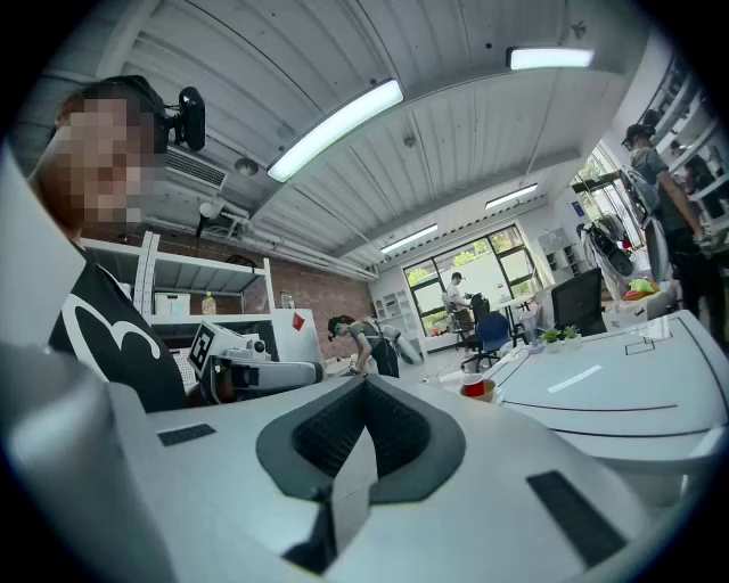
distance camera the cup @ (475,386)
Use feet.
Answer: Maybe 1.4 ft.
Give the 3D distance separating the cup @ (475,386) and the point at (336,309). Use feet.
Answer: It's about 10.3 ft.
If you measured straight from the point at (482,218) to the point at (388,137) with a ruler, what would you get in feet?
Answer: Around 11.9 ft.
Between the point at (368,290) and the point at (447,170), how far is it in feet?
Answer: It comes to 12.0 ft.
